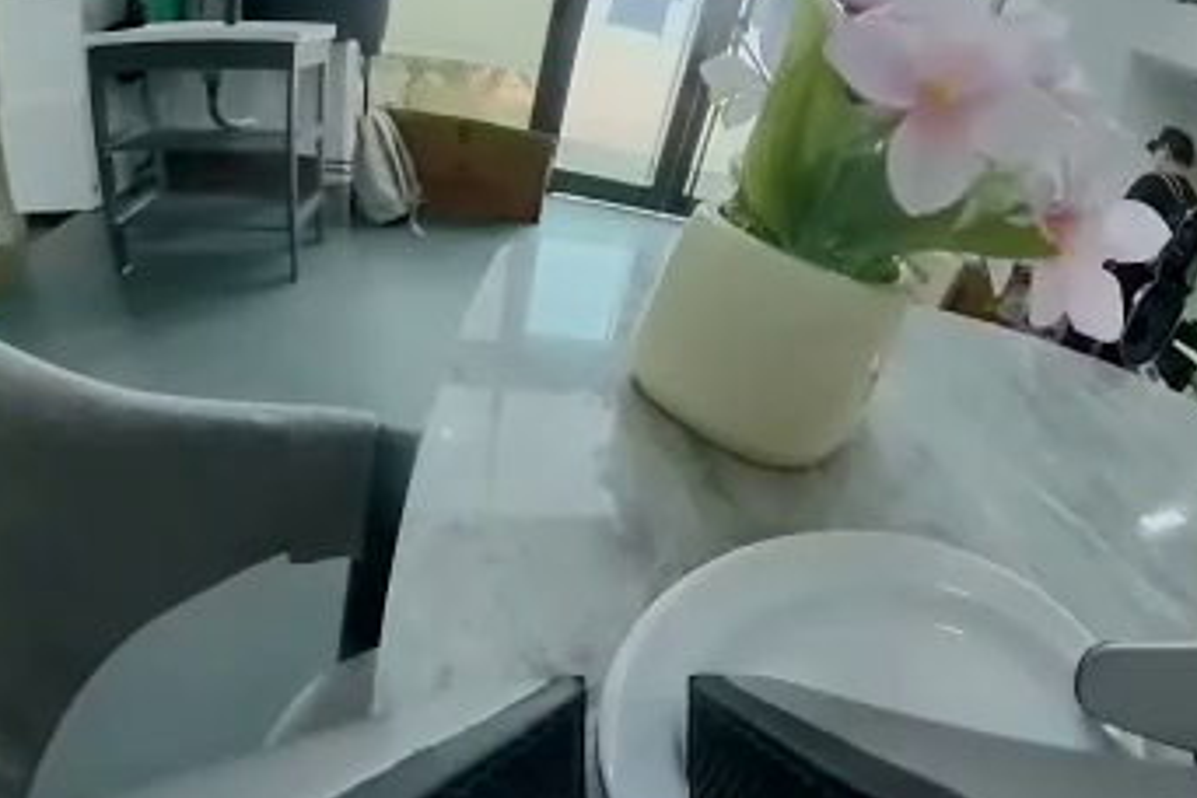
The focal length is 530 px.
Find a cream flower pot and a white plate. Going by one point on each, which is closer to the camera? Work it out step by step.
Cream flower pot: pixel (761, 351), depth ≈ 18.0 cm
White plate: pixel (911, 624), depth ≈ 13.2 cm
Compare the depths: 13.2 < 18.0
Answer: white plate
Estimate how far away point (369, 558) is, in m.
0.345
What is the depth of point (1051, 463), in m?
0.281
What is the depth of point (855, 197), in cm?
14.8
